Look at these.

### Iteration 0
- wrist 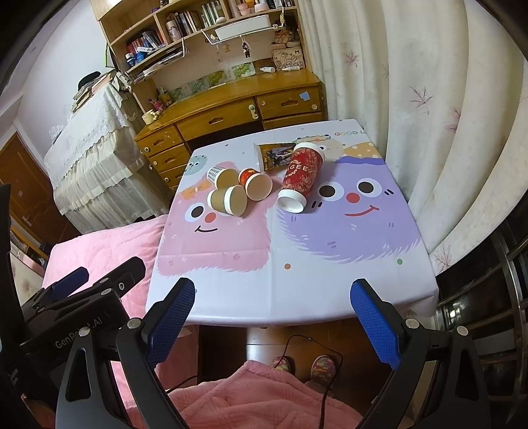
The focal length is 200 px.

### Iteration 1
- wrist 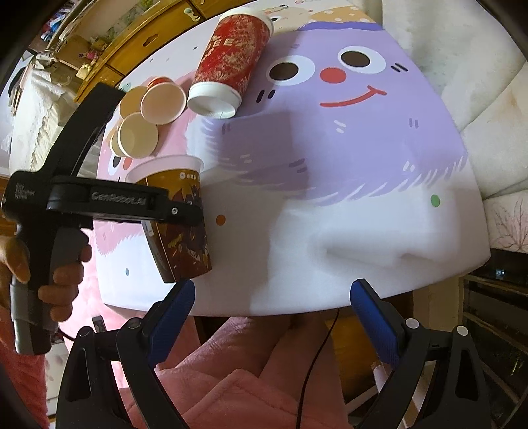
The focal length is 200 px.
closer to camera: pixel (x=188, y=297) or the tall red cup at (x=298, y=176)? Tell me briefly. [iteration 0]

Looks like pixel (x=188, y=297).

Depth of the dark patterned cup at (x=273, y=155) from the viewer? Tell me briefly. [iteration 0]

0.559m, roughly.

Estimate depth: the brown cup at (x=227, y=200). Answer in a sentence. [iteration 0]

The depth is 0.495m.

